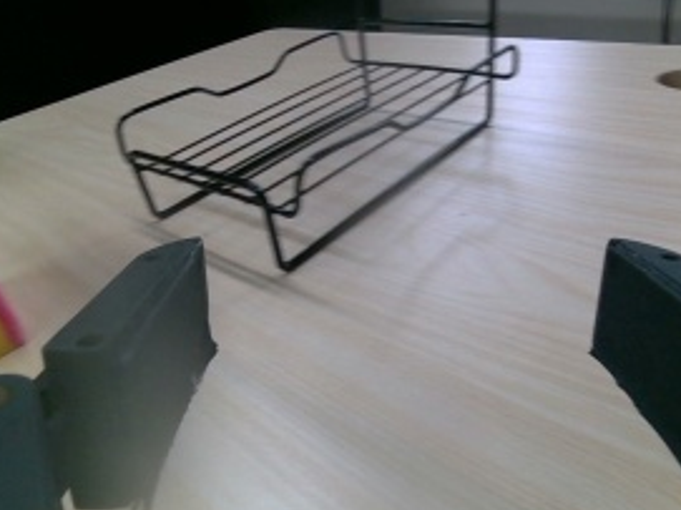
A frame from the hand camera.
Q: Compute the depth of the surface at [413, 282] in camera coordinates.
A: 234mm.
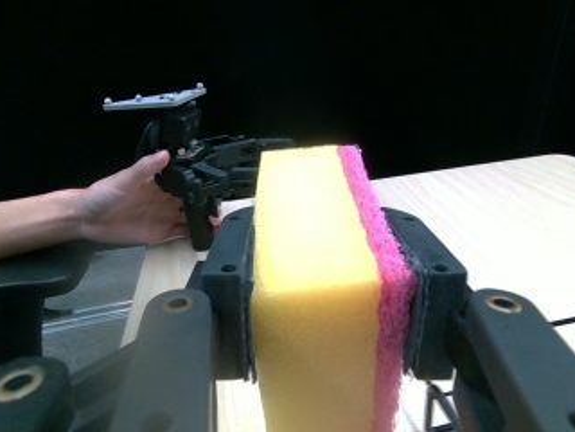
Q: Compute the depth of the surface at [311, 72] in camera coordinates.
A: 1055mm.
